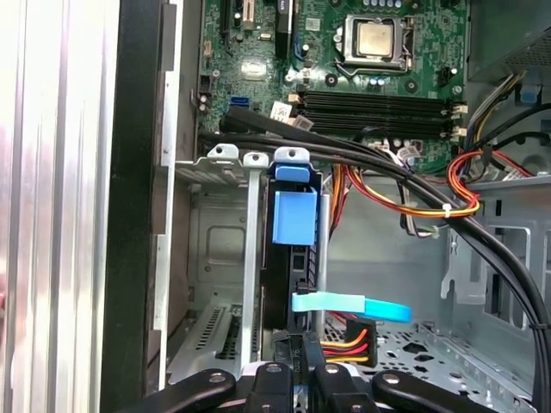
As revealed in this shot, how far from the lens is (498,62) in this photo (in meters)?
0.29

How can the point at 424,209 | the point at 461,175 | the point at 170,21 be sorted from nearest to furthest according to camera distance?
the point at 170,21 < the point at 424,209 < the point at 461,175

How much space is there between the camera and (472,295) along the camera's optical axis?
0.899ft

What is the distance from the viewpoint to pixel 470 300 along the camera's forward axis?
27.4 cm

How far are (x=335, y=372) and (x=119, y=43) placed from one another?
0.16 meters

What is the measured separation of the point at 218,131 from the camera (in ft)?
1.01

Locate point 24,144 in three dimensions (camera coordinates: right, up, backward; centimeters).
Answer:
(-24.1, 6.4, -32.2)

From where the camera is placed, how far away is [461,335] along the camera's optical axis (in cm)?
30.6

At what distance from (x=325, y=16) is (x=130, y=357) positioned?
31.5 cm

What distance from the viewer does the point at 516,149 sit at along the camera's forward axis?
0.33m

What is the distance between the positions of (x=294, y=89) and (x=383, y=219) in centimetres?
15.0

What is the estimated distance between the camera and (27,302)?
0.32 metres

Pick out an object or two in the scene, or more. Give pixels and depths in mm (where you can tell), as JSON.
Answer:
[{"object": "disk", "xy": [281, 285], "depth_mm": 174}, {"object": "light blue data cable", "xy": [353, 303]}]

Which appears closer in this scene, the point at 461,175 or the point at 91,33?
the point at 461,175

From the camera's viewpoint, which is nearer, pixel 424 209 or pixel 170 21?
pixel 170 21

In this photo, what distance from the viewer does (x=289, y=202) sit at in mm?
169

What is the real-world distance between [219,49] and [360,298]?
25.7 centimetres

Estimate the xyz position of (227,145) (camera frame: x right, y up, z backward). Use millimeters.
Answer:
(-24, 32, -167)
